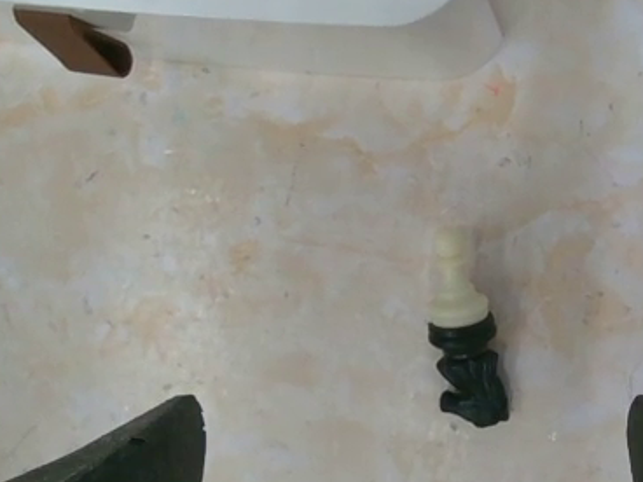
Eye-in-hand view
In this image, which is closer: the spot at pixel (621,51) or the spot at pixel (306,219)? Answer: the spot at pixel (621,51)
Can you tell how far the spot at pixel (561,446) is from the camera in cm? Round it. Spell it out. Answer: twenty-six centimetres
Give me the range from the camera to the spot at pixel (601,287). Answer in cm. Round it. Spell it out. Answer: twenty-six centimetres
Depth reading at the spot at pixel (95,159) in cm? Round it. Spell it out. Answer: thirty-two centimetres
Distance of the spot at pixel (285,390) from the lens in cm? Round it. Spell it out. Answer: thirty centimetres
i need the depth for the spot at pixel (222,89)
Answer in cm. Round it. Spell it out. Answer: thirty centimetres
